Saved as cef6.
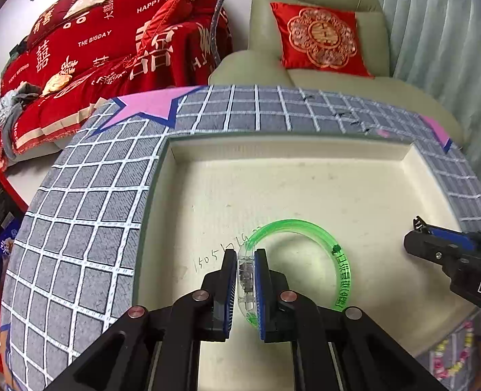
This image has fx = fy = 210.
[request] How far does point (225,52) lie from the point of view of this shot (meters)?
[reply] roughly 1.036 m
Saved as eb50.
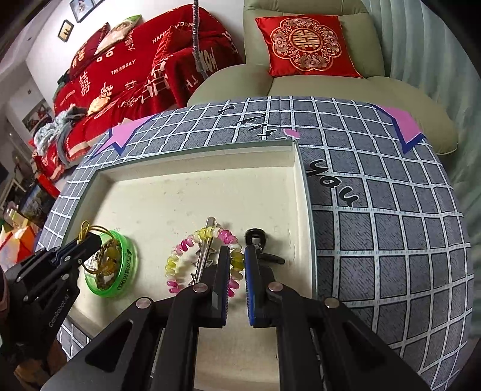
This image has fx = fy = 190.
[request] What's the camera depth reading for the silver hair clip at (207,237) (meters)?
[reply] roughly 0.148 m
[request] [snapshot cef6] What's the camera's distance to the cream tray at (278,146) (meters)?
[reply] roughly 0.201 m
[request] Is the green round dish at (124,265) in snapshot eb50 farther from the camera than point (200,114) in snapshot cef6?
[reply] no
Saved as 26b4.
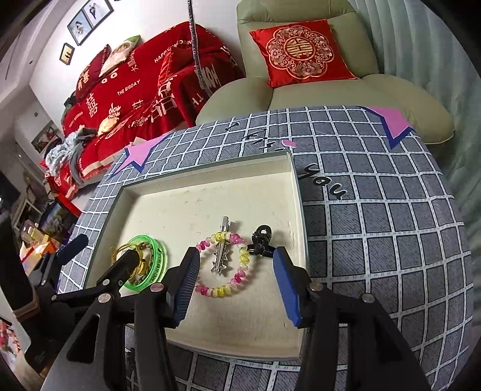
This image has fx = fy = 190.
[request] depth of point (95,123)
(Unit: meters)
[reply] roughly 1.475 m
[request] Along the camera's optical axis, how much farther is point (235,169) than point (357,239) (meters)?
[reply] roughly 0.083 m
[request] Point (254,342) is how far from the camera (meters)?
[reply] roughly 0.133 m
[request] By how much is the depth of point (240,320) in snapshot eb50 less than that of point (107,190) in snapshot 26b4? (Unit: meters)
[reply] 0.266 m
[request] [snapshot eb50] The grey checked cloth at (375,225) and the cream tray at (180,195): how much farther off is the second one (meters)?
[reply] roughly 0.064 m
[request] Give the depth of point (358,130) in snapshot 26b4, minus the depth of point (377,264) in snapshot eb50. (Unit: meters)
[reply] 0.122 m
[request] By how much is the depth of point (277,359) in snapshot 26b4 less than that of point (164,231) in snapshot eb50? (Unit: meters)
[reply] 0.084 m
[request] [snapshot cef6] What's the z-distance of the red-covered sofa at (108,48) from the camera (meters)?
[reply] roughly 0.907 m
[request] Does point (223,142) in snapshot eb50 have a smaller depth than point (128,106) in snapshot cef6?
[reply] yes
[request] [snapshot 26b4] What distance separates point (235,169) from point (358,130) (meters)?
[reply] roughly 0.221 m
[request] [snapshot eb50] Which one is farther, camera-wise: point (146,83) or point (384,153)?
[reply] point (146,83)
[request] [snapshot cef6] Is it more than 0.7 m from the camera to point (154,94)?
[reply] no
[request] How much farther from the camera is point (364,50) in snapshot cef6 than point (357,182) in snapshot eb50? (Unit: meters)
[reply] 0.535 m
